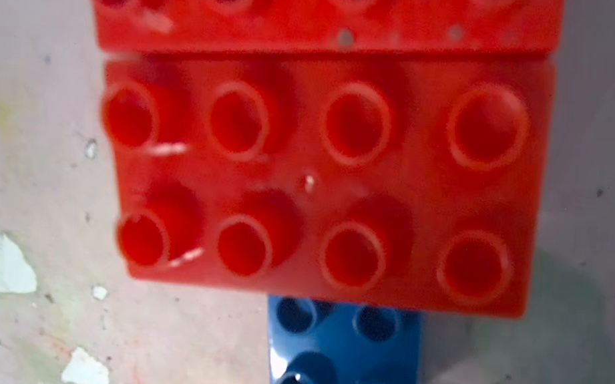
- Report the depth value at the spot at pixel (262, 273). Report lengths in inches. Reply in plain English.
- The spot at pixel (262, 273) is at a depth of 2.8 inches.
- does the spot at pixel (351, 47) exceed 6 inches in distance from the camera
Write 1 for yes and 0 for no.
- 0
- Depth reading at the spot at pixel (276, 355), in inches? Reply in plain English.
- Relative to the camera, the spot at pixel (276, 355) sits at a depth of 3.6 inches.
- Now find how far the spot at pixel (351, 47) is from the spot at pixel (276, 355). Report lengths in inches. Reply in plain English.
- The straight-line distance between the spot at pixel (276, 355) and the spot at pixel (351, 47) is 2.3 inches.
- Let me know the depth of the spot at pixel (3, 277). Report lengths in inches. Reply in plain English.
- The picture puts the spot at pixel (3, 277) at a depth of 5.6 inches.
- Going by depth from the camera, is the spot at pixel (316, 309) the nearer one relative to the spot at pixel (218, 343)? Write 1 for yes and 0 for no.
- 1
